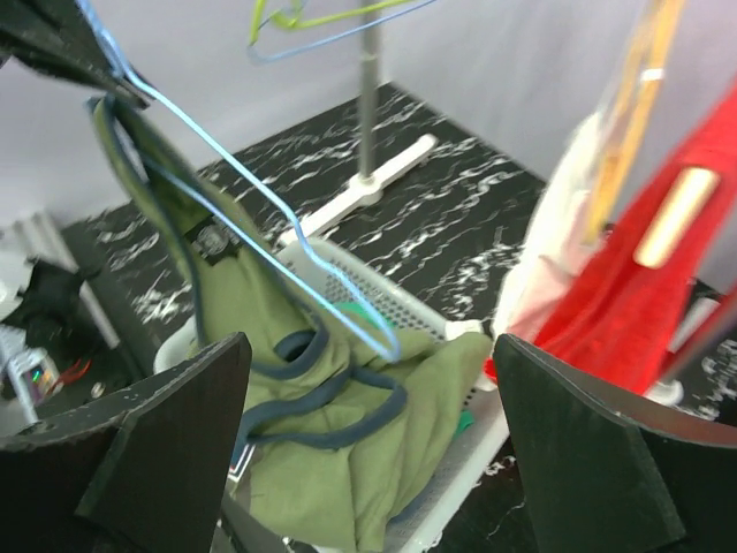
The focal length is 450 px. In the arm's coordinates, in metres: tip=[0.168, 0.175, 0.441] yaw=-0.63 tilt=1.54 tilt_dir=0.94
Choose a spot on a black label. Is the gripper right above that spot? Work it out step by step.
Black label: at (213, 241)
Where the gripper would land: (370, 519)
Offset right in the picture: about -0.148 m
Offset up in the picture: about 0.219 m
Picture right, in the arm's axes = (cos(yaw), sin(yaw)) = (cos(-0.63), sin(-0.63)) = (0.808, -0.589)
Picture up, in the arm's axes = (-sin(yaw), cos(yaw)) = (0.589, 0.808)
Move = offset right * picture right + offset up * picture up = -0.148 * (0.808, -0.589) + 0.219 * (0.589, 0.808) = (0.009, 0.264) m
Target = tip + move = (0.168, 0.175) + (0.009, 0.264) = (0.177, 0.439) m
Length of the move = sqrt(0.009^2 + 0.264^2) = 0.264 m
Lined up (within 0.02 m)? 0.264 >= 0.02, so no
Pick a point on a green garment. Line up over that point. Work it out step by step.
Green garment: at (339, 466)
Where the gripper would land: (370, 519)
Offset right in the picture: about -0.027 m
Offset up in the picture: about 0.036 m
Picture right, in the arm's axes = (cos(yaw), sin(yaw)) = (cos(-0.63), sin(-0.63)) = (0.808, -0.589)
Picture up, in the arm's axes = (-sin(yaw), cos(yaw)) = (0.589, 0.808)
Move = offset right * picture right + offset up * picture up = -0.027 * (0.808, -0.589) + 0.036 * (0.589, 0.808) = (-0.001, 0.045) m
Target = tip + move = (0.168, 0.175) + (-0.001, 0.045) = (0.167, 0.220) m
Length of the move = sqrt((-0.001)^2 + 0.045^2) = 0.045 m
Lined up already (within 0.02 m)? 0.045 >= 0.02, so no
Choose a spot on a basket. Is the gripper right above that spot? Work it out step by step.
Basket: at (475, 448)
Where the gripper would land: (370, 519)
Offset right in the picture: about 0.105 m
Offset up in the picture: about 0.072 m
Picture right, in the arm's axes = (cos(yaw), sin(yaw)) = (cos(-0.63), sin(-0.63)) = (0.808, -0.589)
Picture up, in the arm's axes = (-sin(yaw), cos(yaw)) = (0.589, 0.808)
Move = offset right * picture right + offset up * picture up = 0.105 * (0.808, -0.589) + 0.072 * (0.589, 0.808) = (0.127, -0.004) m
Target = tip + move = (0.168, 0.175) + (0.127, -0.004) = (0.295, 0.171) m
Length of the move = sqrt(0.127^2 + (-0.004)^2) = 0.127 m
Lined up (within 0.02 m)? 0.127 >= 0.02, so no
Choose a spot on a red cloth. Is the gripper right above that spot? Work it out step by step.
Red cloth: at (613, 325)
Where the gripper would land: (370, 519)
Offset right in the picture: about 0.181 m
Offset up in the picture: about 0.103 m
Picture right, in the arm's axes = (cos(yaw), sin(yaw)) = (cos(-0.63), sin(-0.63)) = (0.808, -0.589)
Picture up, in the arm's axes = (-sin(yaw), cos(yaw)) = (0.589, 0.808)
Move = offset right * picture right + offset up * picture up = 0.181 * (0.808, -0.589) + 0.103 * (0.589, 0.808) = (0.207, -0.023) m
Target = tip + move = (0.168, 0.175) + (0.207, -0.023) = (0.375, 0.152) m
Length of the move = sqrt(0.207^2 + (-0.023)^2) = 0.208 m
Lined up (within 0.02 m)? 0.208 >= 0.02, so no
